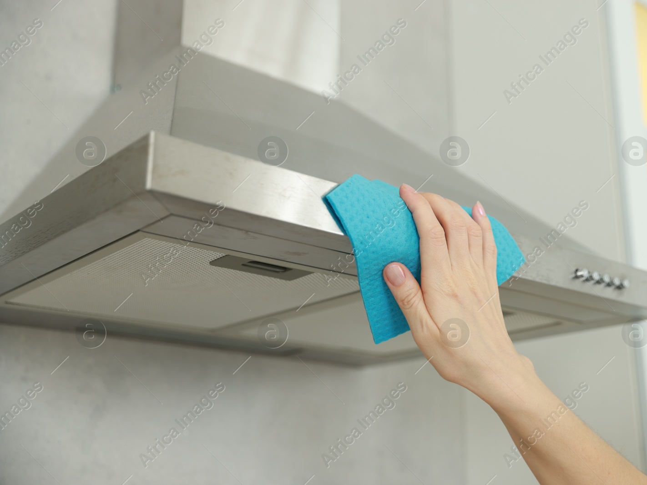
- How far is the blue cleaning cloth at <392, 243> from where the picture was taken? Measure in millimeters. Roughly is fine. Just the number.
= 643
